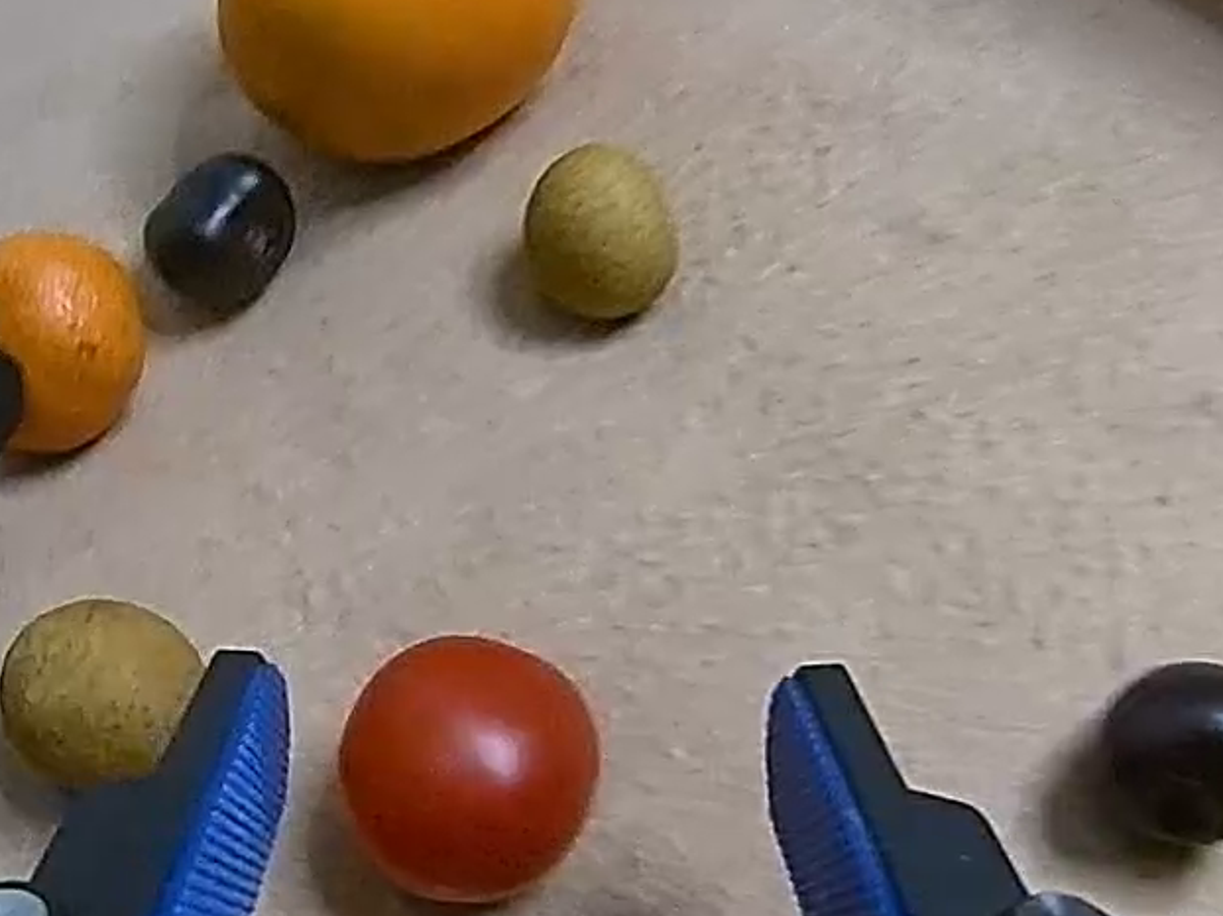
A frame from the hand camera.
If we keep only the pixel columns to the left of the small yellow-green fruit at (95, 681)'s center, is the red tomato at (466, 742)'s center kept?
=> no
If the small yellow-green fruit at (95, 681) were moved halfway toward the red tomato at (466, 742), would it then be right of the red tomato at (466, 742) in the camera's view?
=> no
